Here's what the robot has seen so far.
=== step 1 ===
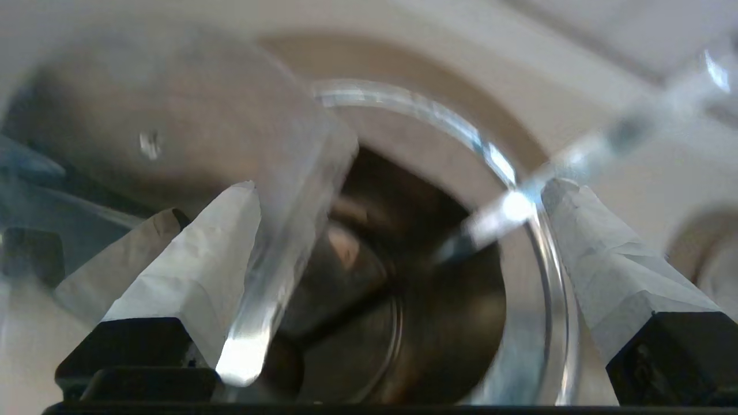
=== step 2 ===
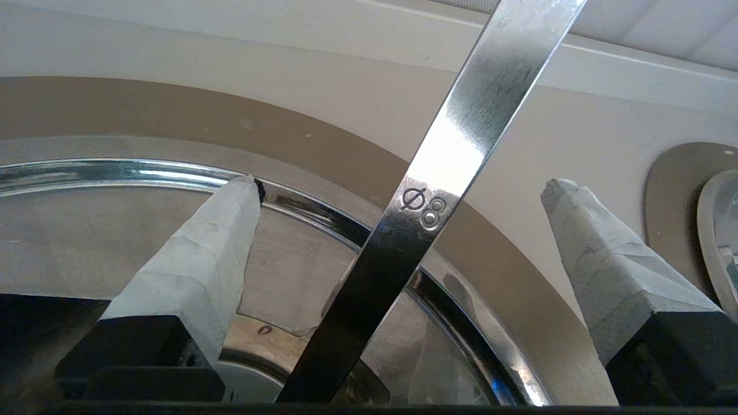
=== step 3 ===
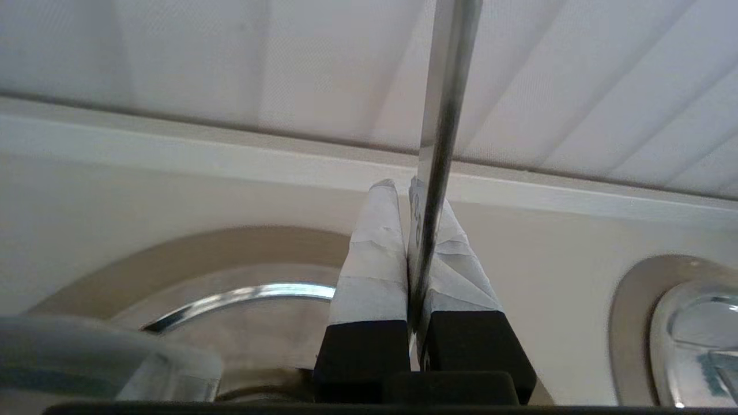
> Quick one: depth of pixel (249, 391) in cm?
about 18.6 cm
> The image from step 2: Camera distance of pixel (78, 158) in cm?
about 12.3 cm
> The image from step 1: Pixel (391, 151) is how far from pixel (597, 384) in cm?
about 19.9 cm
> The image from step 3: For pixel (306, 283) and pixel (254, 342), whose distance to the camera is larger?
pixel (306, 283)
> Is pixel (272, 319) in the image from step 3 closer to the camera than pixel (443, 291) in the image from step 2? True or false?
false
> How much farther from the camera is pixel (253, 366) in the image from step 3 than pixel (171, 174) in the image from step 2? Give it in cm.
5.9 cm
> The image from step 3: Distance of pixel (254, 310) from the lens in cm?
about 21.4 cm
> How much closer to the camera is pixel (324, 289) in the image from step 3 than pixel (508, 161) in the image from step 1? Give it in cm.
3.8 cm
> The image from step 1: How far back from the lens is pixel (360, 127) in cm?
about 24.2 cm
